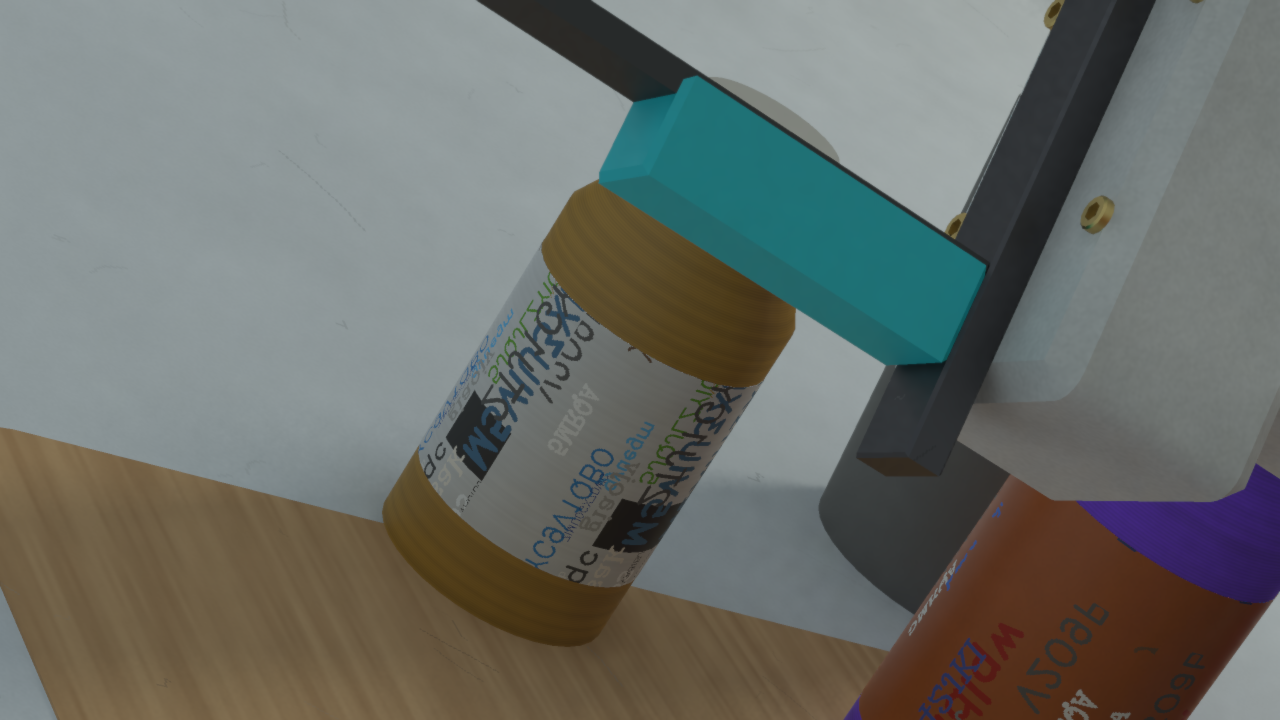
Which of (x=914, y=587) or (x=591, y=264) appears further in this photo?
(x=914, y=587)

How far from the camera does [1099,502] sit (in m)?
0.672

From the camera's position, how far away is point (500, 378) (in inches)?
26.94

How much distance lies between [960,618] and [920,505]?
0.113 m

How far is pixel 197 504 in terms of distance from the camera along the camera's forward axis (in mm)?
670

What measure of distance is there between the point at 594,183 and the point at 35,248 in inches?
4.74

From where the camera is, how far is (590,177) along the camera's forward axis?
0.945 m

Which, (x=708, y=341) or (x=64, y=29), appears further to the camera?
(x=64, y=29)

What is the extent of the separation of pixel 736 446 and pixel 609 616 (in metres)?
0.136

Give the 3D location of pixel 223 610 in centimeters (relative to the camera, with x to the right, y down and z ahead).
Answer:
(-7.4, 4.4, 64.1)

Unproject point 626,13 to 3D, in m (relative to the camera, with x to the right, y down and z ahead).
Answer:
(-0.004, -0.104, 1.089)

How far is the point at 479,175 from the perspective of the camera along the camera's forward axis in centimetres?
90.2

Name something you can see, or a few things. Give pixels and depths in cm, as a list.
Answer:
- bottle (587, 416): 67.6 cm

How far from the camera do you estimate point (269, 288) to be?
2.537 feet

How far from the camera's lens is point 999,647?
2.242 feet

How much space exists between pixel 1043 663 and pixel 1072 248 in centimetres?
23.5

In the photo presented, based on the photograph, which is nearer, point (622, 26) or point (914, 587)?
point (622, 26)

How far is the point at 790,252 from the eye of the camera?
445 millimetres
